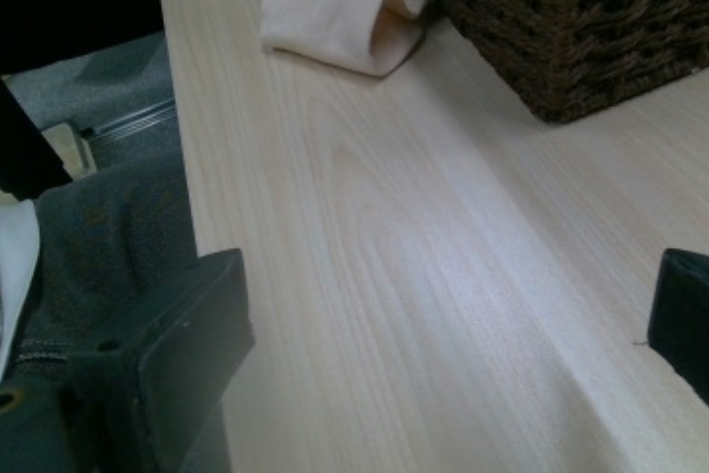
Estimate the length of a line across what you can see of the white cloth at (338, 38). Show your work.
Physical size ~ 9.3 cm
Endpoints: (262, 38), (420, 38)
Size in pixels = 420 - 262 = 158 px
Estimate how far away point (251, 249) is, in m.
0.174
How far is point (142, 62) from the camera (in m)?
1.504
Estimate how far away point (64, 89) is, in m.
1.472
